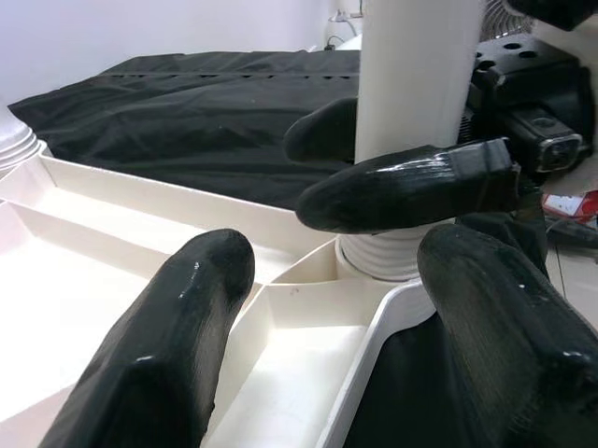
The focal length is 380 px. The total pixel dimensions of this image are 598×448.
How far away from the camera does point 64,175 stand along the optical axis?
1.008 feet

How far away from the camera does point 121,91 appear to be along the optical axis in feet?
1.680

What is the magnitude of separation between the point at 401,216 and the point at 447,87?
4.3 centimetres

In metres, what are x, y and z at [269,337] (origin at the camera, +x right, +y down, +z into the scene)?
(-0.017, 0.053, 0.177)

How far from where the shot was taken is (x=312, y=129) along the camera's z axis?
0.608ft

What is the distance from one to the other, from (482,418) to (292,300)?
0.367 ft

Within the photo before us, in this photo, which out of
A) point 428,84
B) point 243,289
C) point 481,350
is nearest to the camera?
point 481,350

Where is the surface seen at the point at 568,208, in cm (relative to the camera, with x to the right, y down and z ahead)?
(70.1, -4.0, 100.7)

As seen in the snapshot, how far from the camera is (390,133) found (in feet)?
0.422

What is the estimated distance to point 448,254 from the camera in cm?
8.6

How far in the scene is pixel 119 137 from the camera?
1.258ft

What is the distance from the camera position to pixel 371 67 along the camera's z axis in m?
0.123

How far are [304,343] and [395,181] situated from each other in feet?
0.299

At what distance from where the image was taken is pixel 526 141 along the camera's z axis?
0.118 metres

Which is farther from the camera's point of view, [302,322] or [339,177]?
[302,322]

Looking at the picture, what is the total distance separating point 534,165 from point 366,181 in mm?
52

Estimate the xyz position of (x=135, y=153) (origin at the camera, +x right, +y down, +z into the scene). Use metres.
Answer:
(-0.163, -0.067, 0.360)

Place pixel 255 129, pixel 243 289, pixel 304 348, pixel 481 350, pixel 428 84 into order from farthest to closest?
pixel 255 129 > pixel 304 348 > pixel 428 84 > pixel 243 289 > pixel 481 350

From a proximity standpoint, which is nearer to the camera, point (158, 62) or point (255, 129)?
point (255, 129)

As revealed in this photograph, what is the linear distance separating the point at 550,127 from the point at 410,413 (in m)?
0.118

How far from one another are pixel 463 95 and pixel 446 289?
7.0 cm

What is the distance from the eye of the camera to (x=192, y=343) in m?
0.061

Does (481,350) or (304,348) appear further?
(304,348)
